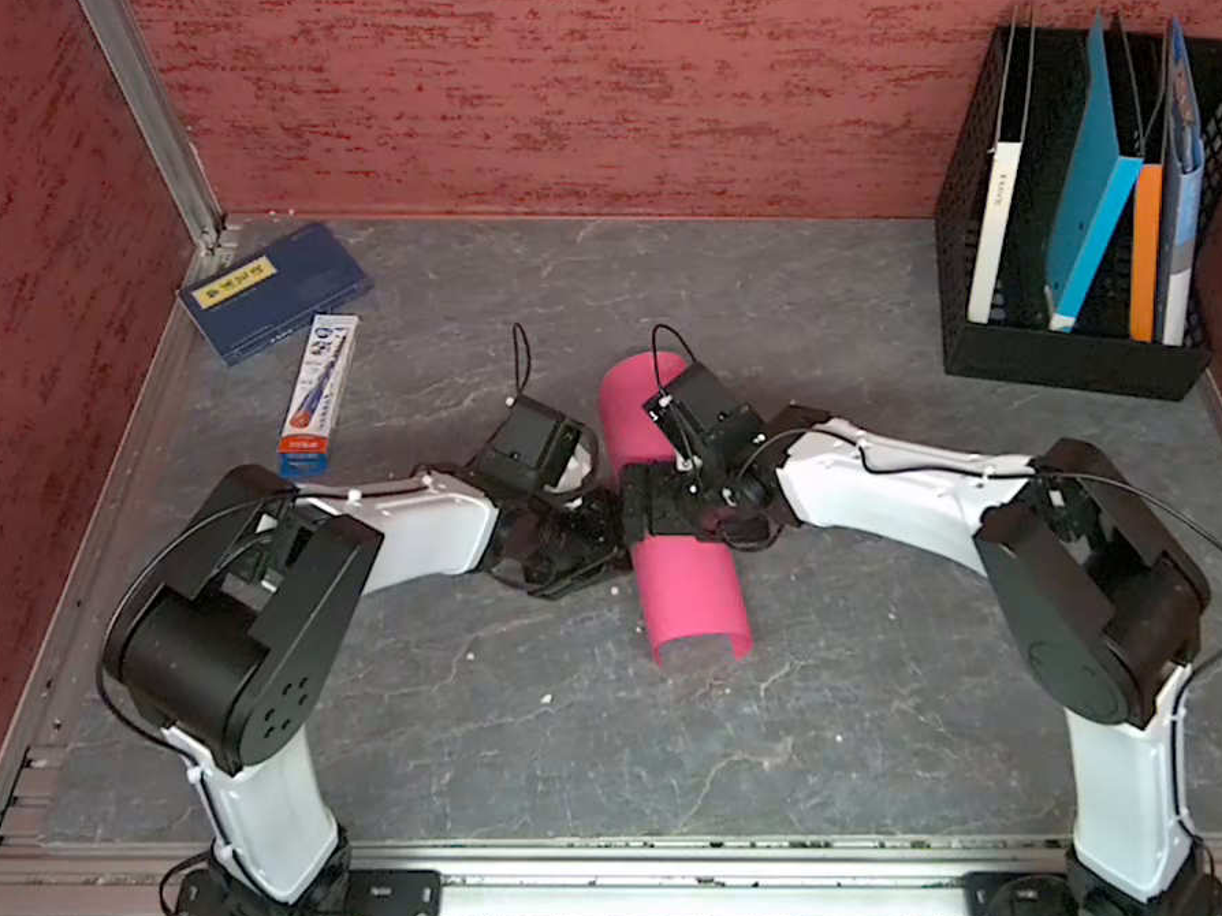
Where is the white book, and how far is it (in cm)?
(1006, 145), 88.0 cm
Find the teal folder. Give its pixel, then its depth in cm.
(1092, 192), 90.2 cm
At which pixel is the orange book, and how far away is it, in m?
(1147, 244), 0.929 m
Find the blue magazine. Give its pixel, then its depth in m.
(1185, 172), 0.857 m
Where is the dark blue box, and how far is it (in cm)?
(274, 294), 114.0 cm
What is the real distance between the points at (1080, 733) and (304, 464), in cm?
74.8
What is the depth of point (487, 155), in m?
1.18
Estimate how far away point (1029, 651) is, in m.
0.55
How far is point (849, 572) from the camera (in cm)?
94.1
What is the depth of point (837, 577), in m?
0.93
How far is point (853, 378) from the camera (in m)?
1.09
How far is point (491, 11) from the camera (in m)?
1.03
